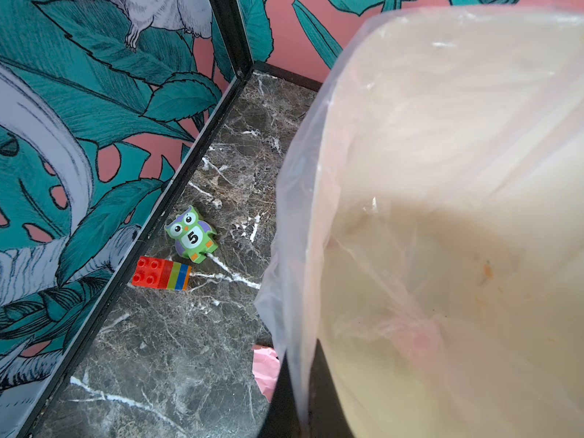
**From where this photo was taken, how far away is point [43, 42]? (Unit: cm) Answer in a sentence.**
The camera is separated from point [43, 42] by 23.3 cm.

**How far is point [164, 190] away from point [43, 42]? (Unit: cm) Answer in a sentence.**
As the crow flies, point [164, 190] to point [43, 42] is 24.2 cm.

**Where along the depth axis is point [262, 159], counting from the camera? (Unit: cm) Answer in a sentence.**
Point [262, 159] lies at roughly 40.0 cm from the camera.

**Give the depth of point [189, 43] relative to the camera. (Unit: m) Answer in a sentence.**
Point [189, 43] lies at roughly 0.379 m from the camera.

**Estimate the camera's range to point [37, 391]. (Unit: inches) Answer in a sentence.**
In this image, the depth of point [37, 391] is roughly 14.9 in.

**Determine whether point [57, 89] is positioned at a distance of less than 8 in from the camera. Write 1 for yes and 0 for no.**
0

